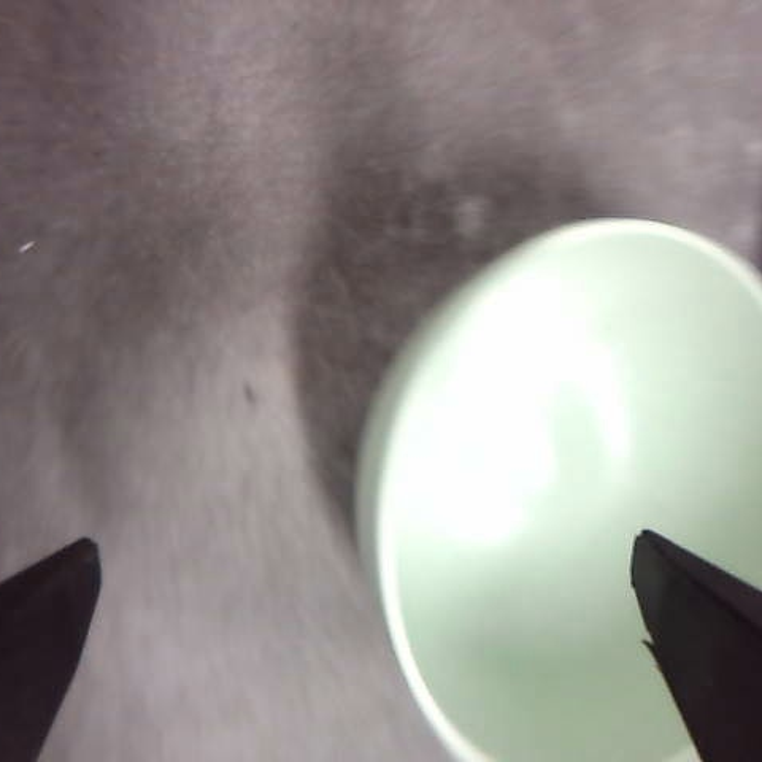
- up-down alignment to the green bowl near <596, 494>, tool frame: 3.8 cm down.
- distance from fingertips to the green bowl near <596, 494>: 11.8 cm.
